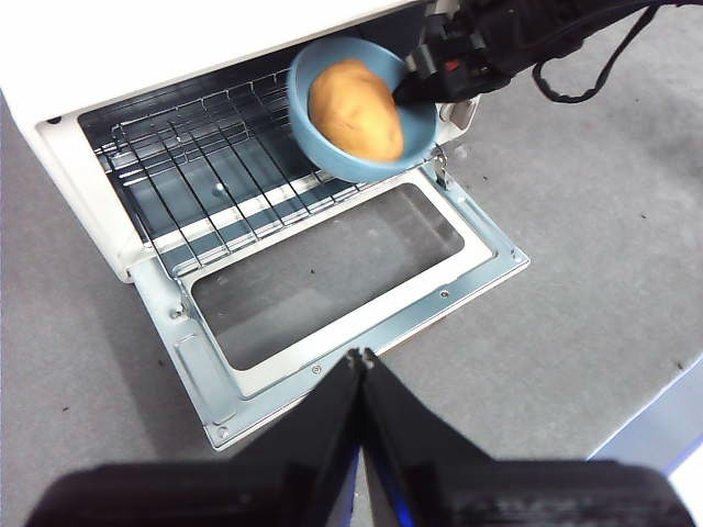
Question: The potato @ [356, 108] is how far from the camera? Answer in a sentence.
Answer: The depth of the potato @ [356, 108] is 39.0cm.

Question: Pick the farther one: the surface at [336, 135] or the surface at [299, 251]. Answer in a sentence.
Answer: Between the surface at [299, 251] and the surface at [336, 135], the one that lies farther from the camera is the surface at [299, 251].

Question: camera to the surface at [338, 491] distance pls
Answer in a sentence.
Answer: From the lens, the surface at [338, 491] is about 9.2cm away.

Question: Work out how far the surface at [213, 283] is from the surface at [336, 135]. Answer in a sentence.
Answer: A straight line from the surface at [213, 283] to the surface at [336, 135] would be 17.5cm long.

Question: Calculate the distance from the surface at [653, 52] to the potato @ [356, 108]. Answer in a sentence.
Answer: A straight line from the surface at [653, 52] to the potato @ [356, 108] would be 52.0cm long.

